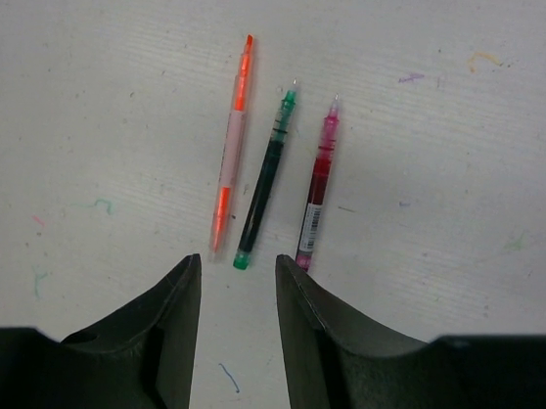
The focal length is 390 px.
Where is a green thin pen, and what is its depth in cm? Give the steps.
Location: (288, 104)
Endpoints: (240, 268), (295, 79)
Apparent size = √((295 - 240)² + (268 - 79)²) = 197 px
True size ≈ 12.2 cm
Depth = focal length · true size / apparent size = 390 · 12.2 / 197 = 24.2 cm
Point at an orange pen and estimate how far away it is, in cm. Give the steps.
Location: (243, 81)
Endpoints: (214, 259), (251, 36)
Apparent size = √((251 - 214)² + (259 - 36)²) = 226 px
True size ≈ 14.3 cm
Depth = focal length · true size / apparent size = 390 · 14.3 / 226 = 24.7 cm
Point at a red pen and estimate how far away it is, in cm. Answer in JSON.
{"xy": [332, 121], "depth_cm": 22.4}
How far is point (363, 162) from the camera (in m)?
0.227
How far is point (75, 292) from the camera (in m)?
0.294
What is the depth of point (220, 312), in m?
0.264
